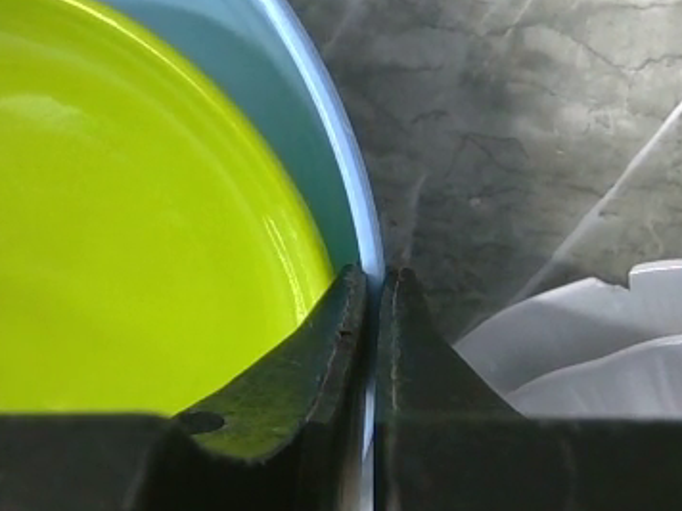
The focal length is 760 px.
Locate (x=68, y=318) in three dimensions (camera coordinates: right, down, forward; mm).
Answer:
(-68, 15, 195)

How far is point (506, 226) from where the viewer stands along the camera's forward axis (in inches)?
7.17

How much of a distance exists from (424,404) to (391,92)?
0.394ft

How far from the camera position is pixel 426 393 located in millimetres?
85

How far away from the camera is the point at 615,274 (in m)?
0.17

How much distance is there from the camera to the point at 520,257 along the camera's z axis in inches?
7.19

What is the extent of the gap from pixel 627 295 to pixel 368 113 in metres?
0.09

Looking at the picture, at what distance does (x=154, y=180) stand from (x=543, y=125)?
89 mm

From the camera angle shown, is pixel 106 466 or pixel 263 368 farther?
pixel 263 368

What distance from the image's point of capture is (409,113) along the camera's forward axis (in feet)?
0.61

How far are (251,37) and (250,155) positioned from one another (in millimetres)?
30

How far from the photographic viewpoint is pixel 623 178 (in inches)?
6.45

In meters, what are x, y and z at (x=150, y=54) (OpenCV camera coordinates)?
(-0.035, -0.038, 0.141)

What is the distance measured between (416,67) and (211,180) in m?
0.06

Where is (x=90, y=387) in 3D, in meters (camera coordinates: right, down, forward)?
(-0.064, 0.034, 0.203)

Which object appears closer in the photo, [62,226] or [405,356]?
[405,356]

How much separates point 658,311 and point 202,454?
10.4 cm

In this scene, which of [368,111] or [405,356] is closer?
[405,356]

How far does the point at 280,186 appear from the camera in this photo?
0.14 meters

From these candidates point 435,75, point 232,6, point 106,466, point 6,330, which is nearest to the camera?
point 106,466

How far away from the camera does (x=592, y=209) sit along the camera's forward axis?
17.0 cm

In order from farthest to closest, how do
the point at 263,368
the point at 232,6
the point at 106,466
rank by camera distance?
the point at 232,6, the point at 263,368, the point at 106,466

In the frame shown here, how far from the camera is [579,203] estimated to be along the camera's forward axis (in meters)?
0.17
